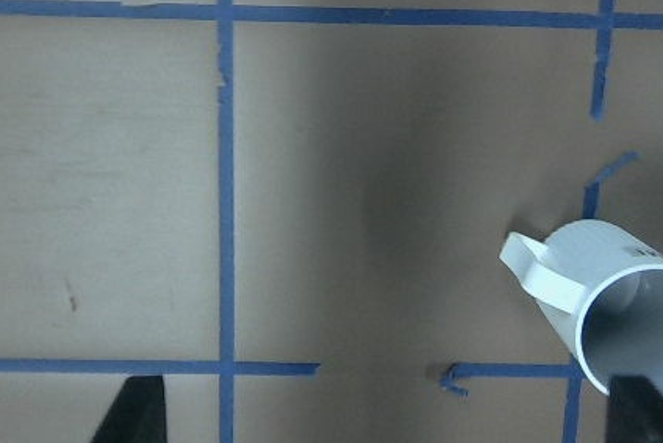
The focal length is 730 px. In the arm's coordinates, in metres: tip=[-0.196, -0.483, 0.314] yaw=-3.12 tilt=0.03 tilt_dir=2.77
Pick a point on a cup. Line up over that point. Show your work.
Cup: pixel (630, 313)
Where the gripper would land: (332, 160)
Gap right in the picture ≈ 0.194 m
Gap up in the picture ≈ -0.106 m
Picture right, in the arm's axes = (cos(yaw), sin(yaw)) = (cos(-3.12), sin(-3.12)) = (-1.000, -0.022)
Picture up, in the arm's axes = (-sin(yaw), cos(yaw)) = (0.022, -1.000)
Move = gap right × picture right + gap up × picture up = 0.194 × (-1.000, -0.022) + (-0.106) × (0.022, -1.000) = (-0.196, 0.102) m
Target = tip + move = (-0.196, -0.483) + (-0.196, 0.102) = (-0.392, -0.381) m
Length of the move = √((-0.196)² + 0.102²) = 0.221 m
Lined up to begin with (within 0.02 m)? 0.221 ≥ 0.02, so no
